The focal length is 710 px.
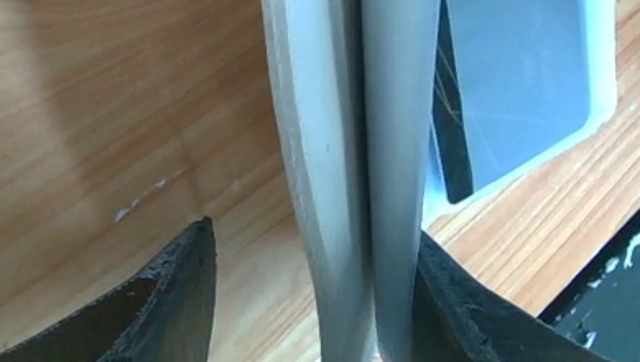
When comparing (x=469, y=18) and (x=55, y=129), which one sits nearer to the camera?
(x=55, y=129)

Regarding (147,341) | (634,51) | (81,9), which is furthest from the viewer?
(634,51)

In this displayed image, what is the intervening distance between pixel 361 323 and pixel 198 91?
0.192 ft

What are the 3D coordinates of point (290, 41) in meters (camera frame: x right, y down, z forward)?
(-0.004, -0.019, 0.094)

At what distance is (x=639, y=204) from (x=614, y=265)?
0.076 ft

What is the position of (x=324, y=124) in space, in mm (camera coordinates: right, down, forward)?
(1, -8, 100)

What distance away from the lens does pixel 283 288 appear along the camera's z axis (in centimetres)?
17.0

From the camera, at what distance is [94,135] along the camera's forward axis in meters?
0.134

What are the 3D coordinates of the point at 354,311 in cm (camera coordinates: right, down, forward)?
(0.6, 2.1, 11.5)

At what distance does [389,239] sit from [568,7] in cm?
10.4

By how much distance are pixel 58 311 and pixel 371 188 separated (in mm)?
71

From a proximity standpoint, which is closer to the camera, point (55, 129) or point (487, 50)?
point (55, 129)

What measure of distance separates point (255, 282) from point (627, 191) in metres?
0.146

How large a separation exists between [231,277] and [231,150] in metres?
0.029

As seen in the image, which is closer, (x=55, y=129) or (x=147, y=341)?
(x=147, y=341)

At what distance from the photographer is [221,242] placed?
0.514 feet

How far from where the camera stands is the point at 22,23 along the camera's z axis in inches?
4.79

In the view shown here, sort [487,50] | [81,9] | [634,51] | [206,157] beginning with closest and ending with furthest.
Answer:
[81,9] < [206,157] < [487,50] < [634,51]

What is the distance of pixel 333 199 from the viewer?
10.5 centimetres

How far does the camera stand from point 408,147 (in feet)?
0.335

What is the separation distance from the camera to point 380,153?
10.3 cm

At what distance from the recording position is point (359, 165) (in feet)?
0.349

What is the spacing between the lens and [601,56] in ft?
0.637
